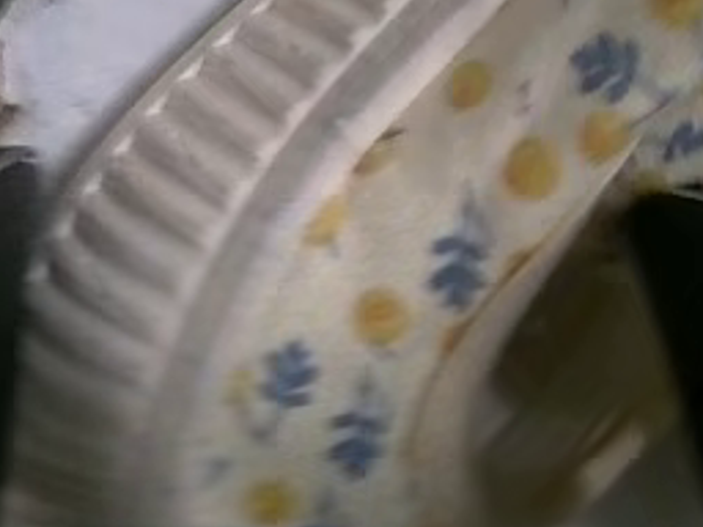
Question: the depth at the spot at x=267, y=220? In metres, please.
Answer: 0.092m.

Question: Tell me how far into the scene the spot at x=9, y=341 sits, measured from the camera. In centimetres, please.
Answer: 8.7cm.

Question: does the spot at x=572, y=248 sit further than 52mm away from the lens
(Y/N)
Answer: Y.

